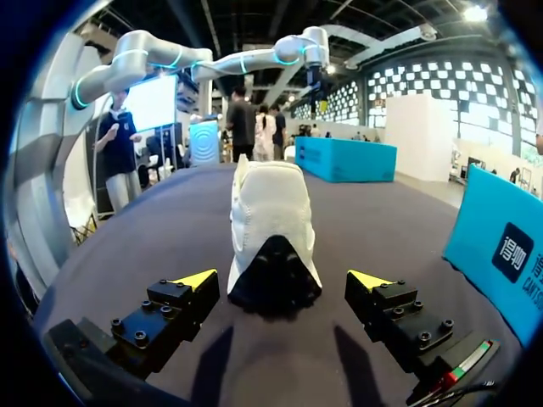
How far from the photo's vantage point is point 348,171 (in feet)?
1.766

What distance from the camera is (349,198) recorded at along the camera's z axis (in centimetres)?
41.3

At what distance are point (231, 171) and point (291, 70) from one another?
21.321ft

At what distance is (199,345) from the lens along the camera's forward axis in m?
0.099

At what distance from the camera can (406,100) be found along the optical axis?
3547 millimetres

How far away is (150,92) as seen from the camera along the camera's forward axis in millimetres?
1339

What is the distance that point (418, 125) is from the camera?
3474 mm

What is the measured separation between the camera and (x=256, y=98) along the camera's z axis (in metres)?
6.436

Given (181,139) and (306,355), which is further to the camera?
(181,139)

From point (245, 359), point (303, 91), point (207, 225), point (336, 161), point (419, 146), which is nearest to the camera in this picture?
point (245, 359)

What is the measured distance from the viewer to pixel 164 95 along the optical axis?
141.8 cm

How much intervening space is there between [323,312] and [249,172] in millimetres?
133

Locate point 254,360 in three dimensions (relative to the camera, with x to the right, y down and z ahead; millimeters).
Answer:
(-21, 112, 94)

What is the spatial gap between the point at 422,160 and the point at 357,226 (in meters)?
5.215

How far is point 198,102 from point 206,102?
37.9 cm

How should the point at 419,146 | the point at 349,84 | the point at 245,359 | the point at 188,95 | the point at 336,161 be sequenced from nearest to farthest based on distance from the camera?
1. the point at 245,359
2. the point at 336,161
3. the point at 419,146
4. the point at 188,95
5. the point at 349,84

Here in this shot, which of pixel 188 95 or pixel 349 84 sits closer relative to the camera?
pixel 188 95

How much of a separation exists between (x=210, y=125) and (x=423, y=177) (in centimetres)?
537.3

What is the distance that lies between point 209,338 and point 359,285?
0.122 metres

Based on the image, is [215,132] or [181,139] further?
[181,139]

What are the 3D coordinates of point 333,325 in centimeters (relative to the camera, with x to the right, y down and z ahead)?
(4.2, 9.9, 12.3)

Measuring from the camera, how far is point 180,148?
4.025 m

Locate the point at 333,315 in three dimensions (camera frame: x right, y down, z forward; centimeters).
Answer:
(4.5, 9.5, 13.2)
